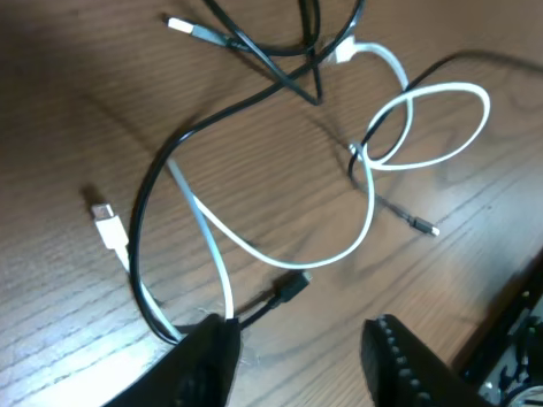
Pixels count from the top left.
Prompt: Say the depth of the spot at <119, 344>. [metres] No need to be exact.
Response: 0.20 meters.

Prompt: camera to the spot at <372, 198> distance pls
[metres] No need to be exact.
Response: 0.29 meters or so.

Prompt: am i right that the spot at <358, 187> is further from camera than the spot at <159, 143>
(Y/N)
Response: Y

Prompt: Does the spot at <252, 138> appear deeper in the image than the spot at <139, 160>? (Y/N)
Response: Y

Prompt: Please report the distance between the lens and the spot at <163, 153>. [metres] No need to be exact.
Response: The spot at <163, 153> sits about 0.21 meters away.

Prompt: How far does the spot at <358, 187> sit from the spot at <139, 160> (metres)? No need to be exact.
Response: Roughly 0.16 meters.

